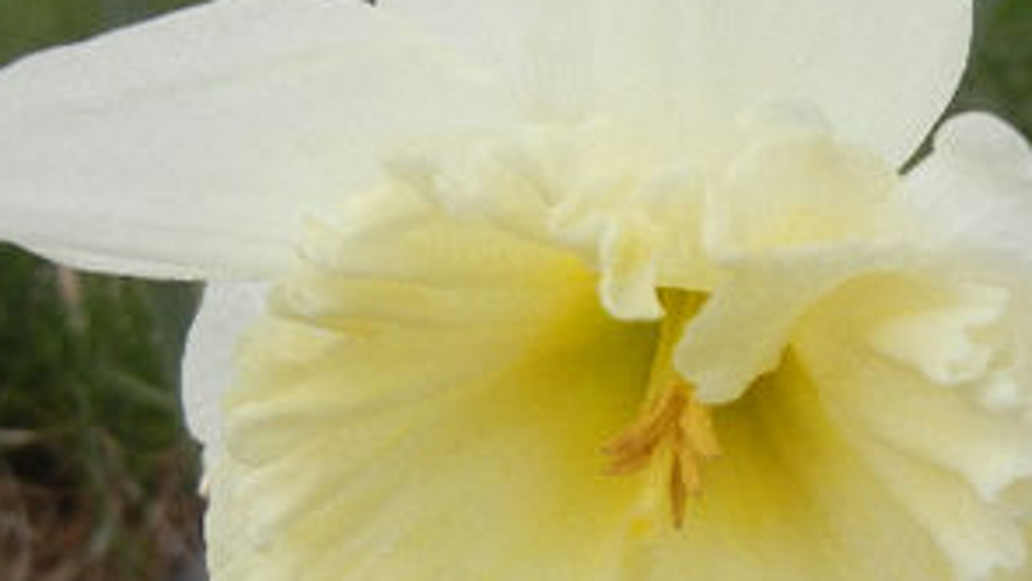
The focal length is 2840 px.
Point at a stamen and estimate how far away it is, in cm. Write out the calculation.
Position in the image: (666, 421)
Opposite edges: (669, 523), (673, 292)
Span in pixels = sqrt((673 - 669)**2 + (523 - 292)**2) = 231 px
Actual span ~ 1.3 cm
Distance = focal length * actual span / span in pixels = 2840 * 1.3 / 231 = 16.0 cm
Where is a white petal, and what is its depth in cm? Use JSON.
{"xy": [155, 138], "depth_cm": 16.0}
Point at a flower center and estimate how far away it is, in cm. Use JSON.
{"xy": [648, 495], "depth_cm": 16.4}
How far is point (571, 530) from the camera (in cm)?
17.2
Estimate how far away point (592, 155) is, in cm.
16.2
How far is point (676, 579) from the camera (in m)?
0.167
